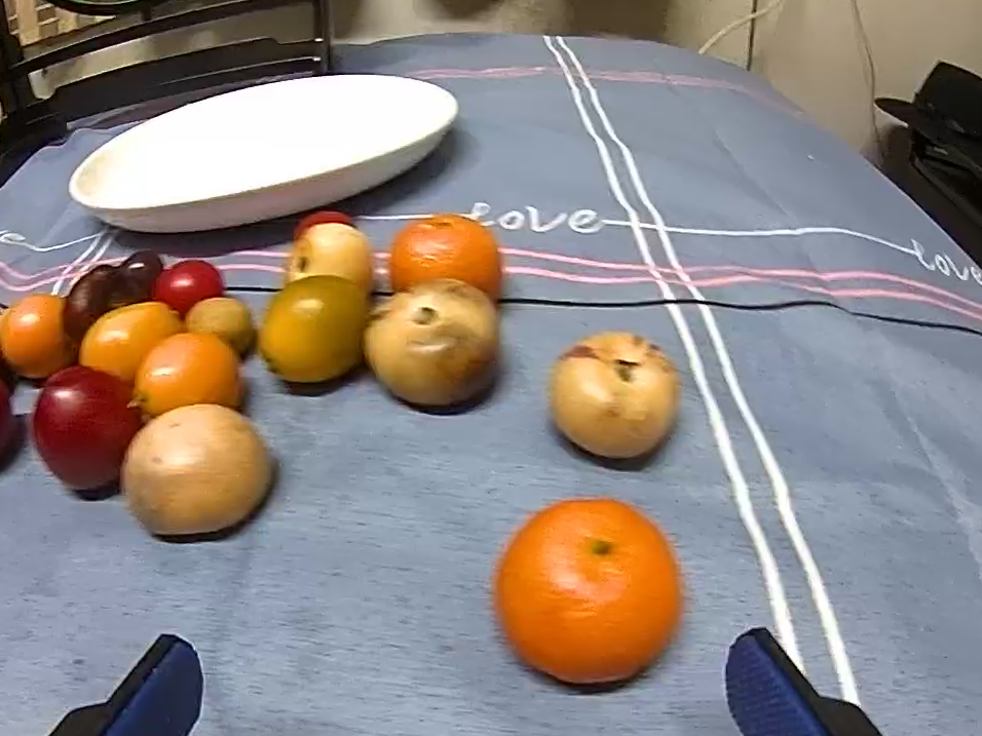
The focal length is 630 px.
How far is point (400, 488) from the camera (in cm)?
18.6
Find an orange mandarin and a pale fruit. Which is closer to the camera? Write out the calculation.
Orange mandarin: at (587, 589), depth: about 12.7 cm
Pale fruit: at (615, 393), depth: about 17.9 cm
Comparison: 12.7 < 17.9
Closer: orange mandarin
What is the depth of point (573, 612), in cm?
12.7
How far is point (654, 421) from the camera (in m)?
0.180
